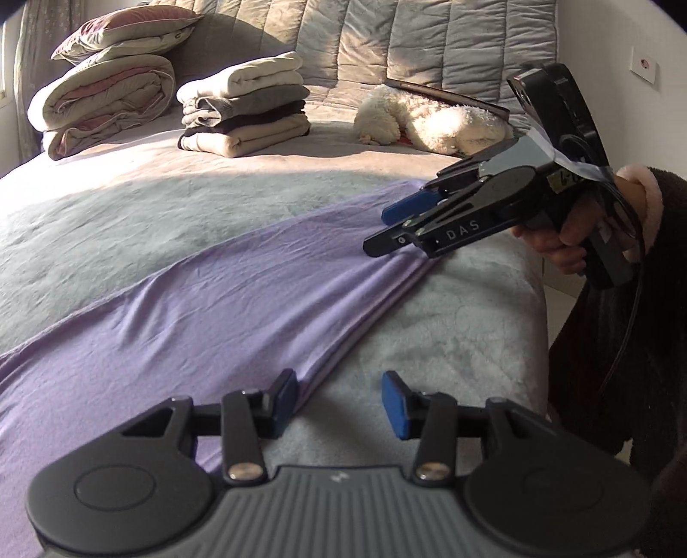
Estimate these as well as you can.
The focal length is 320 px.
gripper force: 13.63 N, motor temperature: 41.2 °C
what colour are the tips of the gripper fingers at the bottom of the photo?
they're blue.
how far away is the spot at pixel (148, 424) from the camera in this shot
Somewhere near 7.4 centimetres.
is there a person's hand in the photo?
yes, there's a hand on the right.
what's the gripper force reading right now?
13.63 N
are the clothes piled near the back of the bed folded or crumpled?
folded, in a stack
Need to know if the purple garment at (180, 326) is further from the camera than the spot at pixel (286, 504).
Yes.
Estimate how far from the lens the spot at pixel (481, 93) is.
About 55.8 centimetres from the camera.
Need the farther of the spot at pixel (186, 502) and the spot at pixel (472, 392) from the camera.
Probably the spot at pixel (472, 392).
